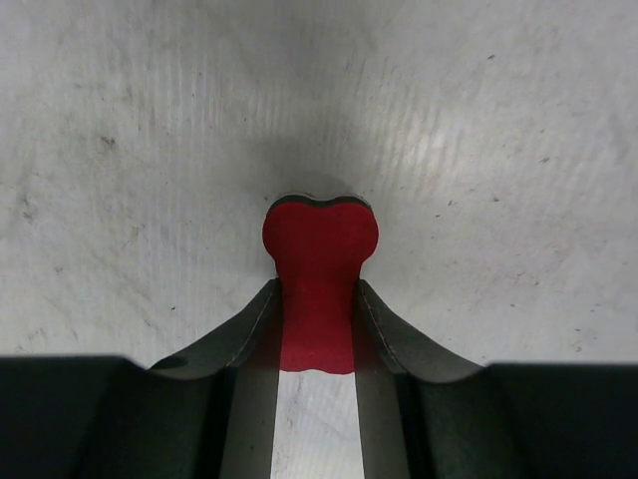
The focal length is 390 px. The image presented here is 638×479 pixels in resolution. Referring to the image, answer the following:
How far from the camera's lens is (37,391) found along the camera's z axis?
0.033 m

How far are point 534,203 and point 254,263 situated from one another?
0.409 ft

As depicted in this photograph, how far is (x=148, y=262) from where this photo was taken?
175 millimetres

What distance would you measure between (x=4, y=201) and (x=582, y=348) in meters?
0.276

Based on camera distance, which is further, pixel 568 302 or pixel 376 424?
pixel 568 302

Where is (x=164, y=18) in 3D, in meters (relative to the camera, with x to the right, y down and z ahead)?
(-0.057, -0.083, 0.142)

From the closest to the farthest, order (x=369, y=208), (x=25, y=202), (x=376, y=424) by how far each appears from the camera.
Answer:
(x=376, y=424) → (x=369, y=208) → (x=25, y=202)

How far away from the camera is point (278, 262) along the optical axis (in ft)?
0.440

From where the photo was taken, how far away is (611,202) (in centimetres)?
16.5

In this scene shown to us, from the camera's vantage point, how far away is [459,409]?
0.133 ft

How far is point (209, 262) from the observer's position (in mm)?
175

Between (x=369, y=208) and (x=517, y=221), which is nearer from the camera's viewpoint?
(x=369, y=208)

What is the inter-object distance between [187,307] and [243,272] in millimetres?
33

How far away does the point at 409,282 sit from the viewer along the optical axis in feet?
0.585

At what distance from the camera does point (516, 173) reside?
16.1cm

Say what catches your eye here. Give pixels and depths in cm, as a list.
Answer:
- red bone-shaped eraser (319, 275): 13.8 cm

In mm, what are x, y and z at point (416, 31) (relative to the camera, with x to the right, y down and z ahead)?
(36, -79, 144)

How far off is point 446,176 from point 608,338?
0.119 meters
